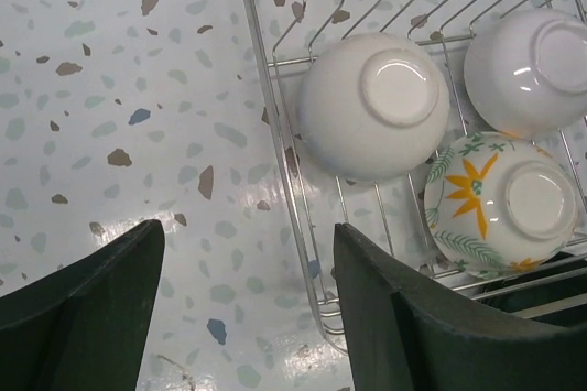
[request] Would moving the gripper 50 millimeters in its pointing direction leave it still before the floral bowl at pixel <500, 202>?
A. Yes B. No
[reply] A
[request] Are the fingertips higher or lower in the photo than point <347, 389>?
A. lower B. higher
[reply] B
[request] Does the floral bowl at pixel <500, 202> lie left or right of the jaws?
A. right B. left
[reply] A
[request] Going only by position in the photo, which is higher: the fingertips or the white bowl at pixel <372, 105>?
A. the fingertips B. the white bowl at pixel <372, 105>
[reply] B
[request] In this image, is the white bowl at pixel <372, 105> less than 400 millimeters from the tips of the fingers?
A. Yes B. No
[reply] A
